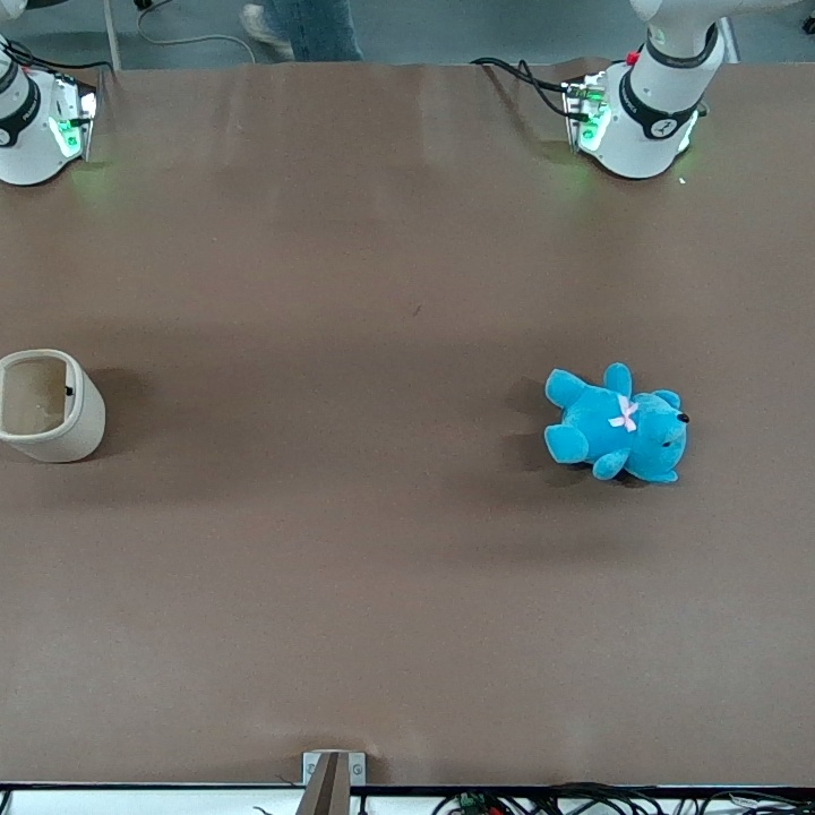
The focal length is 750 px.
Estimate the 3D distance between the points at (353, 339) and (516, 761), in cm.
63.8
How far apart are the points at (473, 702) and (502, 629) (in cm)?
10.3
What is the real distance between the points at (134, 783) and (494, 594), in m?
0.538
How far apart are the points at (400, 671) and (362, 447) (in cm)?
31.9
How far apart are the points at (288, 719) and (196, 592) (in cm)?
21.1
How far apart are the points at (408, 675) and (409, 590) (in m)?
0.112
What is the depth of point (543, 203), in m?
1.264
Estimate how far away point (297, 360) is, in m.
1.166
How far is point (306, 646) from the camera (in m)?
1.020
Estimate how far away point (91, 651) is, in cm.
102.2
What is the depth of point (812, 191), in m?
1.269
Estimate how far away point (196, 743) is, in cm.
97.9
